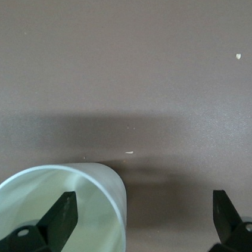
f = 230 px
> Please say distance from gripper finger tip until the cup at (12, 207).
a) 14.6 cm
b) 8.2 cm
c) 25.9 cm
b
